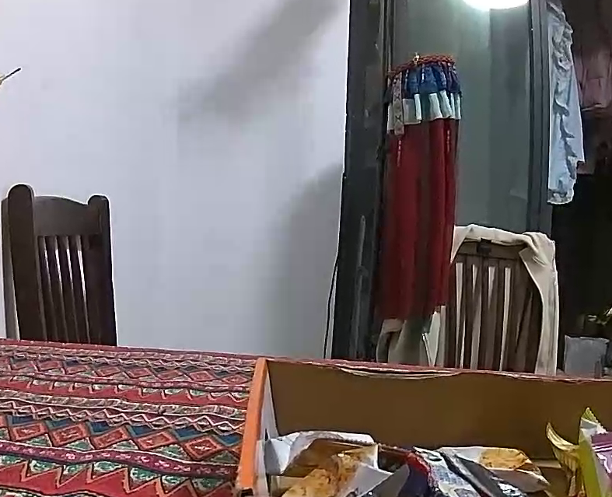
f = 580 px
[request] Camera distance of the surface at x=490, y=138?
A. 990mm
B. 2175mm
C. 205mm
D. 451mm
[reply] B. 2175mm
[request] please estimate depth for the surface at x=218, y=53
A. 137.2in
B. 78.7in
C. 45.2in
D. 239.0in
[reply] B. 78.7in
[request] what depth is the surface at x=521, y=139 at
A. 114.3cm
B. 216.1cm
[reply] B. 216.1cm
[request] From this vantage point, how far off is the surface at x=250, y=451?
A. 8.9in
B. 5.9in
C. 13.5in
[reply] A. 8.9in
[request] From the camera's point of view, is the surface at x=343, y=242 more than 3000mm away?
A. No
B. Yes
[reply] A. No
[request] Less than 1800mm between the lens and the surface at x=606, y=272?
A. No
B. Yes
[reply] A. No
